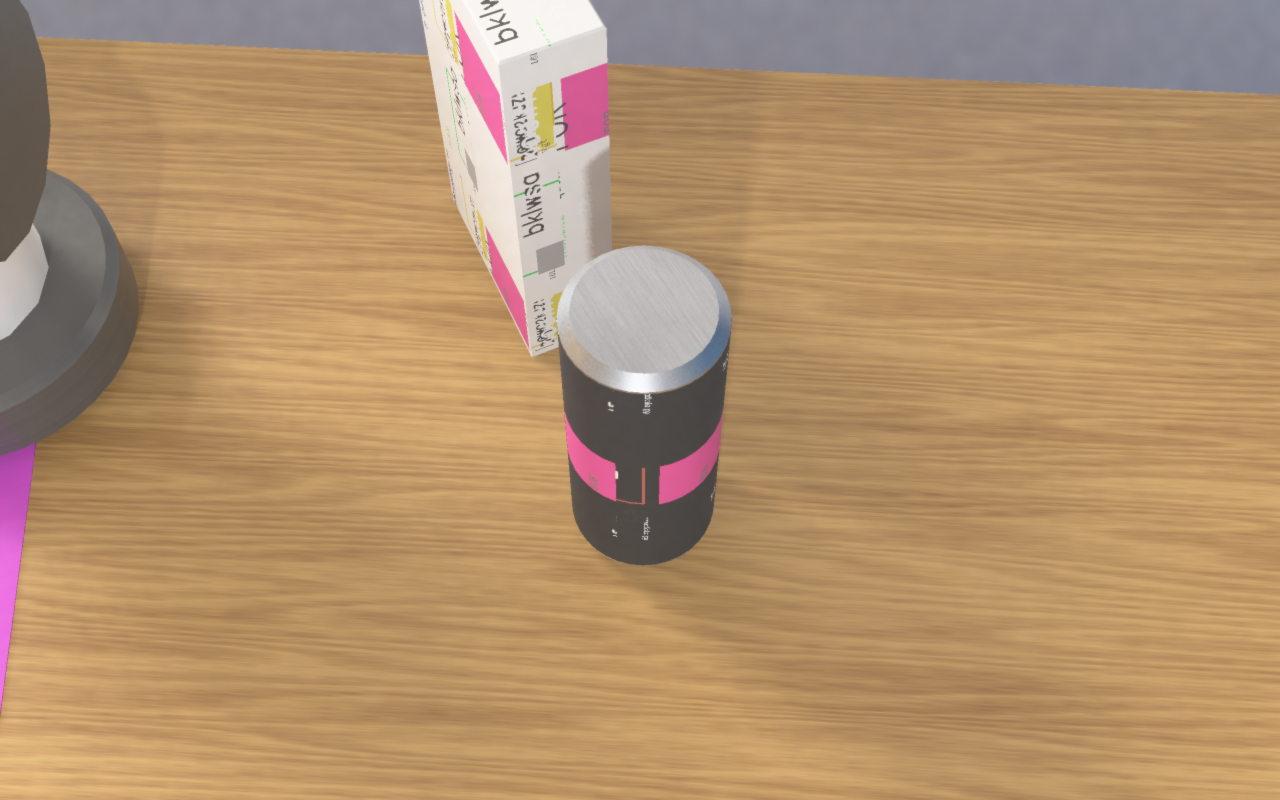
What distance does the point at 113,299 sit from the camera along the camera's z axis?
0.58 metres

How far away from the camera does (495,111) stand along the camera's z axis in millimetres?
491

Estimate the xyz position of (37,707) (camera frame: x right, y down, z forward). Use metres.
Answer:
(-0.211, 0.108, 0.535)

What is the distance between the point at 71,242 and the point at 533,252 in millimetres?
187

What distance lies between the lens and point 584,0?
0.47 metres

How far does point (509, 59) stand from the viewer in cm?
46.1

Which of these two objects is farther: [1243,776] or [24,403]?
[24,403]

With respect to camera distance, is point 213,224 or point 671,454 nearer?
point 671,454

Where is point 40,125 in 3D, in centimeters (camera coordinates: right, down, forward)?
(-21.0, -9.6, 53.4)

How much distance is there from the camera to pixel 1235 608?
1.817 feet

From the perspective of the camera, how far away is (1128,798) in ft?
1.70

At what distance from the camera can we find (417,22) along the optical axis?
0.91 metres

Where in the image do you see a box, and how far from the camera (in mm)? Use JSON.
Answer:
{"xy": [526, 142], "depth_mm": 496}

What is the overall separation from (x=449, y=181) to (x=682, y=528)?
203 millimetres

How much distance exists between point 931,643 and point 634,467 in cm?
13.7

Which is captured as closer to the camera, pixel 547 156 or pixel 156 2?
pixel 547 156

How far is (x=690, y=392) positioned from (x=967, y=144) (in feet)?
0.87

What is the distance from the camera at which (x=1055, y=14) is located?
2.854 feet
